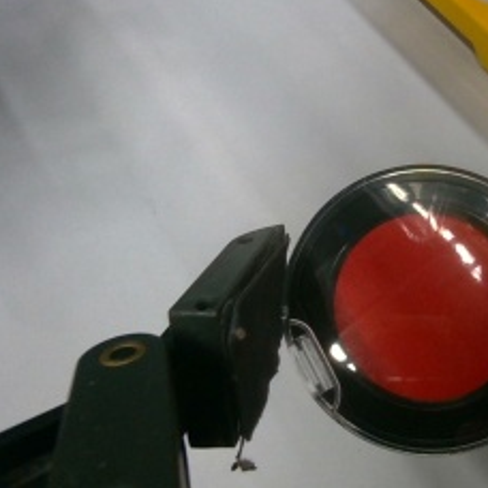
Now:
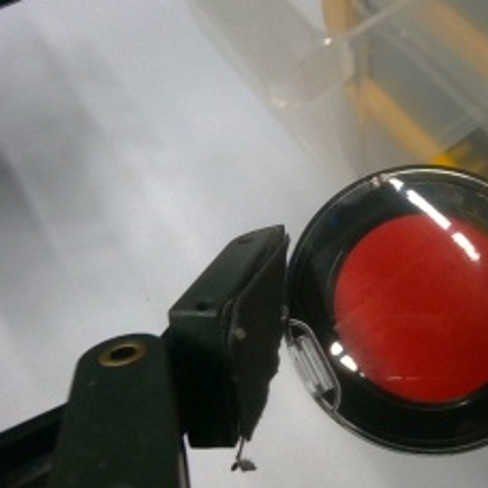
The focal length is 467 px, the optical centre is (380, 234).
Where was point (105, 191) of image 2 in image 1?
[100, 84]
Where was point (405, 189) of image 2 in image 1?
moved
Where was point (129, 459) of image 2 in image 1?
on the gripper
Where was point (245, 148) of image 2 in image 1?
[274, 36]
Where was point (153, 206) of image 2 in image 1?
[160, 102]
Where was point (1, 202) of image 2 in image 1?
out of view
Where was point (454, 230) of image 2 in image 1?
moved
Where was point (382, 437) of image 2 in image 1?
on the gripper
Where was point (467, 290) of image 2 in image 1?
moved
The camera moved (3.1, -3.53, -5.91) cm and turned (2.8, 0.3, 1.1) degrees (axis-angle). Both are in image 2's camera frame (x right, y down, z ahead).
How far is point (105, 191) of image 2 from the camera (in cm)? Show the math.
Same point in image 1: (100, 84)
Lens distortion: small
With the camera's turn undone = (100, 84) rotated by (-2.8, -0.3, -1.1) degrees = (98, 114)
Disparity in y = 114 - 191 = -77 px
Pixels from centre = 114 - 234 = -120 px
Depth = (focal length * move down - pixels from centre * move ahead) / disparity = (467 * (-3.53) - (-120) * (-5.91)) / (-77) = (-1648.51 - 709.2) / (-77) = -2357.71 / (-77) = 30.6 cm
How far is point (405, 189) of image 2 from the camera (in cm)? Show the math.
Same point in image 1: it moved, so can't triangulate
Depth by eye ~ 9.0 cm
